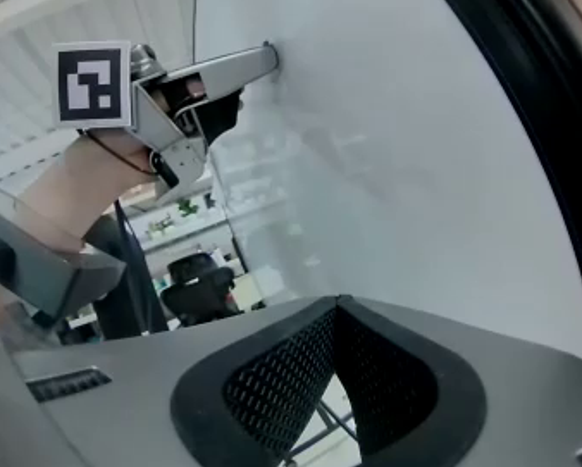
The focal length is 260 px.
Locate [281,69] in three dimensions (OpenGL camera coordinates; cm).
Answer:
(-1.8, 19.8, -27.9)

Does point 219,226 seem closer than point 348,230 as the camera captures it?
No

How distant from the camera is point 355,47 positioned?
6.33 inches

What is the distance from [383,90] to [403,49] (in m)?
0.035

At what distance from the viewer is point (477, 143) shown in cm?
11.5

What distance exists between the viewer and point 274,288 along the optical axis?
0.944 metres

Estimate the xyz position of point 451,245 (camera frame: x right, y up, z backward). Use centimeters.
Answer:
(11.2, -1.3, -16.5)

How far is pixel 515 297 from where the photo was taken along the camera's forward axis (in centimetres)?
13.2

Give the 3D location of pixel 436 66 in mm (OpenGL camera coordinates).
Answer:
(83, 93, -113)

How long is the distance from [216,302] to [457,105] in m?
2.267

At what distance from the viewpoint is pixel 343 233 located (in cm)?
30.4

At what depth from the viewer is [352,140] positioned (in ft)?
0.707

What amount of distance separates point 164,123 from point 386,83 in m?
0.174

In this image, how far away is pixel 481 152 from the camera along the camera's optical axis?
0.115m

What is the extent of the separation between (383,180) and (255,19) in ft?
0.983

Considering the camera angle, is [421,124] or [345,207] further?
[345,207]

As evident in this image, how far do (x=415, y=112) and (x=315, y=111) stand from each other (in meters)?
0.130

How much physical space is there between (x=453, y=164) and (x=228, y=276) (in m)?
2.119

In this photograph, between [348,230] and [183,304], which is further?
[183,304]

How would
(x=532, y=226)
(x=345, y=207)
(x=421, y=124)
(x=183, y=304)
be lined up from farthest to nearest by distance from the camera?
1. (x=183, y=304)
2. (x=345, y=207)
3. (x=421, y=124)
4. (x=532, y=226)

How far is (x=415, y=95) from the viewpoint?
5.36 inches

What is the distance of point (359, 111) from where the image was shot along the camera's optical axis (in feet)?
0.627

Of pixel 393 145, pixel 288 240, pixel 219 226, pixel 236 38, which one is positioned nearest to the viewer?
pixel 393 145
